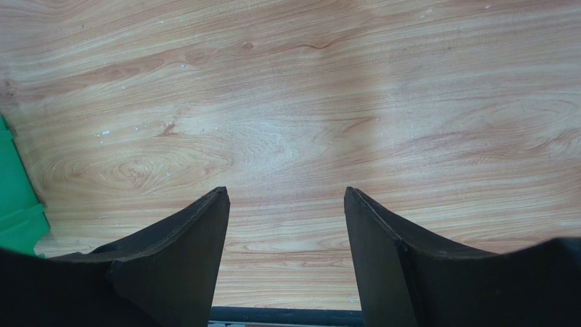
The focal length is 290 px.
1. I'd like the distance from the camera to the spot at pixel (148, 65). Answer in cm.
About 27 cm
2. Tell me the distance from the viewpoint to the spot at pixel (206, 205). Answer in cm.
About 12 cm
3. How far is the spot at pixel (250, 274) from me, looking through this camera in cm?
About 30 cm
4. For my depth test, please say which of the spot at pixel (273, 106) and the spot at pixel (55, 137) is the farther object.
The spot at pixel (55, 137)
5. what is distance of the spot at pixel (148, 249) to the camera
Answer in cm.
About 7 cm
6. What is the depth value of the spot at pixel (283, 245) in cm?
About 28 cm
